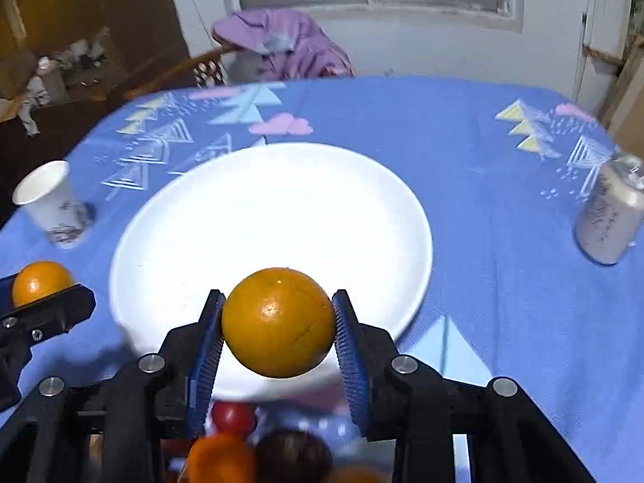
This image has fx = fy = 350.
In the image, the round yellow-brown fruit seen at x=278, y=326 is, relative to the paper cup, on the right.
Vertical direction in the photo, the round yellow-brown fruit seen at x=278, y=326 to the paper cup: up.
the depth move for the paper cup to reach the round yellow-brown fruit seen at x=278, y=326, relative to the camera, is closer
